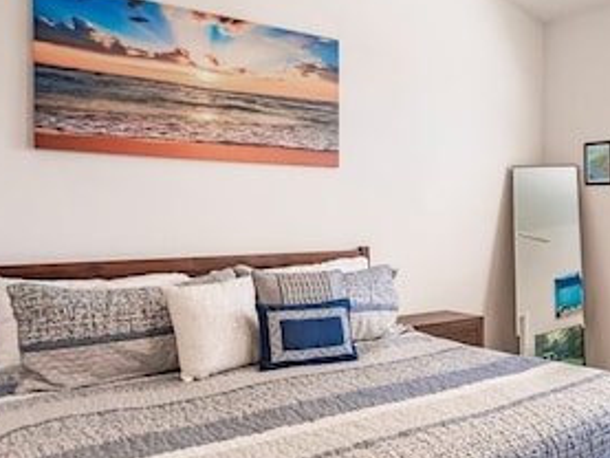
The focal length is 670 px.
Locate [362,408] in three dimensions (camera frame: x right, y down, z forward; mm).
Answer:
(196, 586, 2194)

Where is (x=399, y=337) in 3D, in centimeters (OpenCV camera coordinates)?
(48, 55, 333)

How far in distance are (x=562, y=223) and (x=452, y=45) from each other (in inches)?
57.8

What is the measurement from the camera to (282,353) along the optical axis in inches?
113

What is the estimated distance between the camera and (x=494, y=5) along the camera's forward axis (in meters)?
4.61

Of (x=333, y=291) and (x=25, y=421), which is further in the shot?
(x=333, y=291)

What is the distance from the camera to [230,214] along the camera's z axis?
12.2 feet

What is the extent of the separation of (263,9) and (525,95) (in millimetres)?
2129

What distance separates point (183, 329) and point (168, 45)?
147 centimetres

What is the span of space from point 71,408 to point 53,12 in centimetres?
180

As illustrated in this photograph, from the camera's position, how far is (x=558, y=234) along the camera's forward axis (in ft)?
14.7

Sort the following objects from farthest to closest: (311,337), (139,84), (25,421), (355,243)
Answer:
(355,243) → (139,84) → (311,337) → (25,421)

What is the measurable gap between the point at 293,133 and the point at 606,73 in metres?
2.27

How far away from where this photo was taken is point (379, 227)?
4.16 m

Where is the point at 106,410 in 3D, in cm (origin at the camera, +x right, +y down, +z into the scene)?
(-61, 59, 236)

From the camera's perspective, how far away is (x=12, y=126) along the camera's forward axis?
326cm

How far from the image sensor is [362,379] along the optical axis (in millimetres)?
2570

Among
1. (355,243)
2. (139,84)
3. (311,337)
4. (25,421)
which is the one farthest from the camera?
(355,243)

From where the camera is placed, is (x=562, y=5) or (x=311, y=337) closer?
(x=311, y=337)

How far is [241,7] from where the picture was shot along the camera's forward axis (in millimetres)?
3708

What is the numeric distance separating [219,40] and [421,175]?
1499 mm

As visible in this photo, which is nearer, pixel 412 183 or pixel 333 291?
pixel 333 291

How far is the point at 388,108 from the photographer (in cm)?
417
